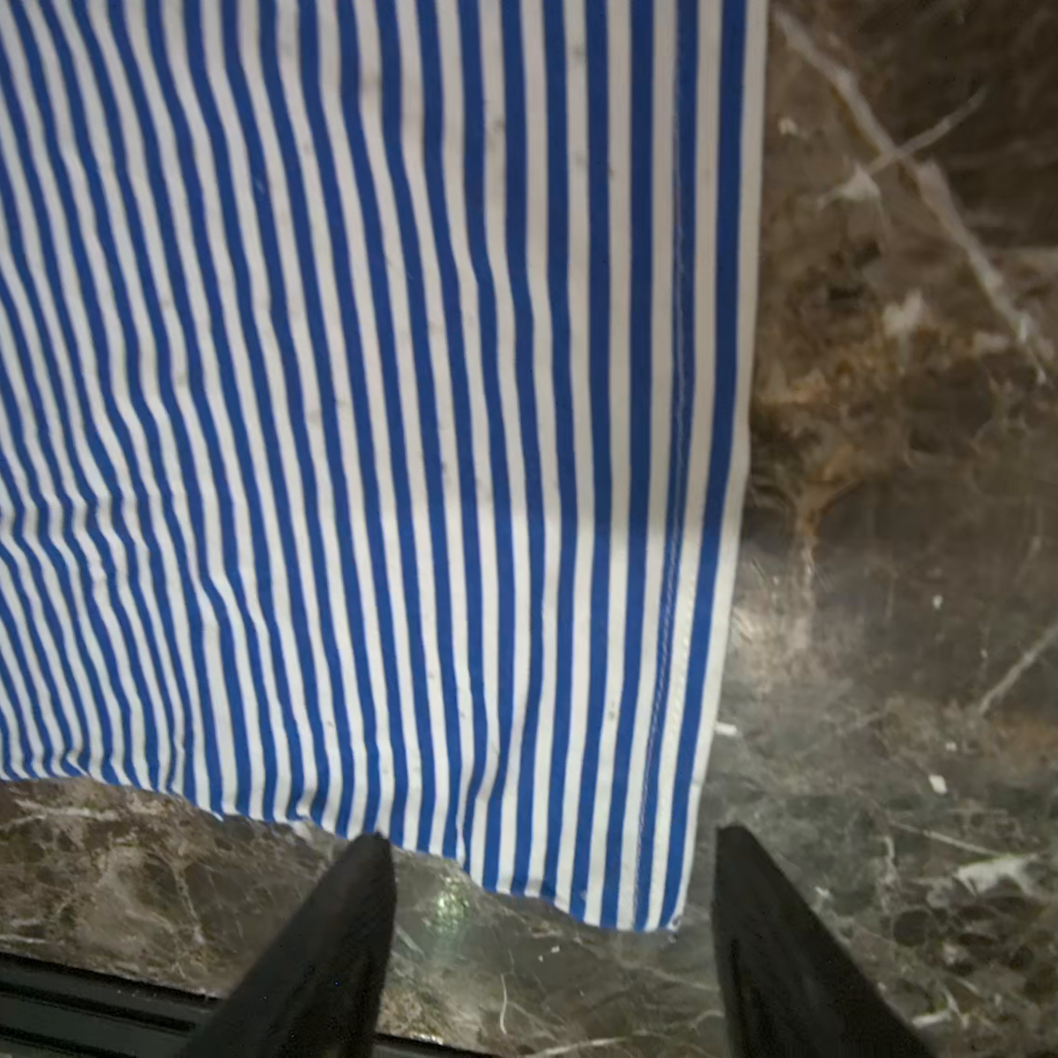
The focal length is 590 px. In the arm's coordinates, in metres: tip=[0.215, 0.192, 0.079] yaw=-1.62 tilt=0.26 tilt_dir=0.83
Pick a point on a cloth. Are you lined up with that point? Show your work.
Cloth: pixel (233, 324)
Where the gripper would land: (608, 644)
Offset right in the image ~ -0.100 m
Offset up in the image ~ 0.077 m
Image right, in the arm's axes = (cos(yaw), sin(yaw)) = (cos(-1.62), sin(-1.62)) = (-0.049, -0.999)
Image up, in the arm's axes = (-sin(yaw), cos(yaw)) = (0.999, -0.049)
Move = offset right * image right + offset up * image up = -0.100 * (-0.049, -0.999) + 0.077 * (0.999, -0.049) = (0.082, 0.096) m
New position = tip + move = (0.215, 0.192) + (0.082, 0.096) = (0.297, 0.288) m
Distance to move = sqrt(0.082**2 + 0.096**2) = 0.126 m
Lined up (within 0.02 m)? 0.126 >= 0.02, so no
